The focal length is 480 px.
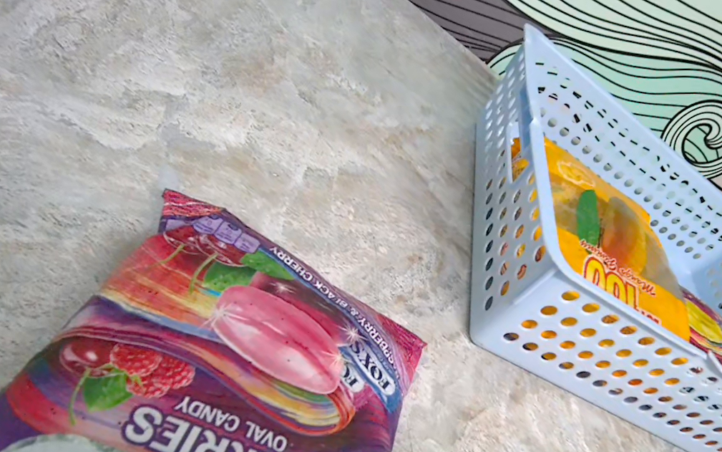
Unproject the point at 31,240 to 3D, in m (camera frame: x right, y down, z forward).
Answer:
(-0.120, 0.007, 0.204)

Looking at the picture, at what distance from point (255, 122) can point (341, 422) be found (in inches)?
7.11

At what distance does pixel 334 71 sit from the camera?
36.9cm

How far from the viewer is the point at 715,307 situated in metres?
0.47

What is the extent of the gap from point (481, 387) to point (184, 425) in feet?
0.55

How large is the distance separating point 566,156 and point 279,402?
0.27 meters

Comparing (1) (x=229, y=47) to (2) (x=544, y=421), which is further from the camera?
(1) (x=229, y=47)

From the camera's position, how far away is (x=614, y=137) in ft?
1.41

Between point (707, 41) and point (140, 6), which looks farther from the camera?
point (707, 41)

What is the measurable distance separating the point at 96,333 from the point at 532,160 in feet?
0.77

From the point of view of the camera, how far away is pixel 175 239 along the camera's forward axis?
0.663ft

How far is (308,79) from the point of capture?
1.143ft

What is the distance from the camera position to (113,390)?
0.504ft

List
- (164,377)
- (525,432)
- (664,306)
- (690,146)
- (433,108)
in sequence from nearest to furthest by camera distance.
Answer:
(164,377), (525,432), (664,306), (433,108), (690,146)

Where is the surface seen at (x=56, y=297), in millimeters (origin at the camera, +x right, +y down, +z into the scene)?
(-108, 26, 194)

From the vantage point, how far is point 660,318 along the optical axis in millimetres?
282

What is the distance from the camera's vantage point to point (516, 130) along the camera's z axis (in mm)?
332

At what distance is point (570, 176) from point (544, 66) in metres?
0.11

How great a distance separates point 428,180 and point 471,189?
4.5 centimetres

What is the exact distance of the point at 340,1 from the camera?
17.17 inches

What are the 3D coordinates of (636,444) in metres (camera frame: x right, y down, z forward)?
(0.194, 0.143, 0.296)

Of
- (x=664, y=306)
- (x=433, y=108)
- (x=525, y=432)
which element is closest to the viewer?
(x=525, y=432)

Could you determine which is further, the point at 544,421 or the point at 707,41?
the point at 707,41
